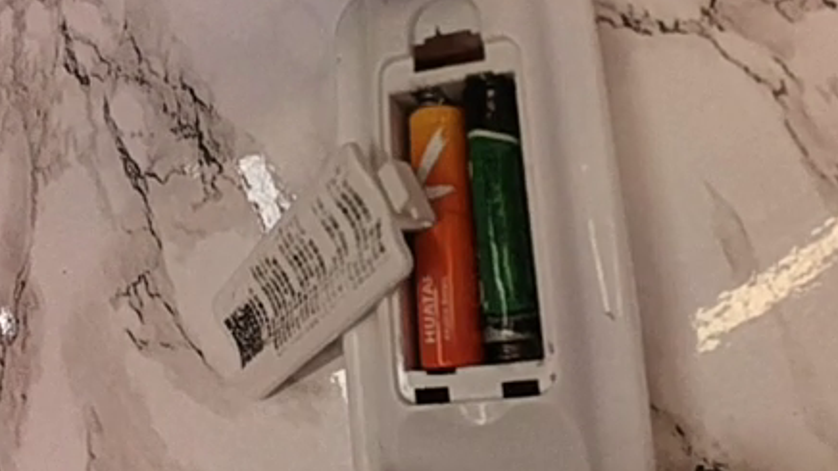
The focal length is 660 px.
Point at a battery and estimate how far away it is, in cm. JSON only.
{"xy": [489, 100], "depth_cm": 10.6}
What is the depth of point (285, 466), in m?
0.116
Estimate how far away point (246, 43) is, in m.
0.144
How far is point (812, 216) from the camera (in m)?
0.111
